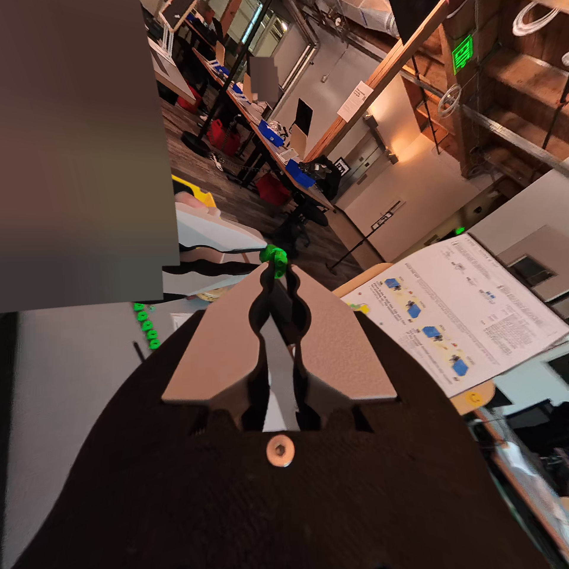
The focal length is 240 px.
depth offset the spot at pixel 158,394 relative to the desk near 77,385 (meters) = -0.254
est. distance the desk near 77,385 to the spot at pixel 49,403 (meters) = 0.031
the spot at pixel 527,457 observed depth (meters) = 1.489
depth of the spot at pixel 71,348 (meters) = 0.340
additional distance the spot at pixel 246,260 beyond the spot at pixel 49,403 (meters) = 0.502
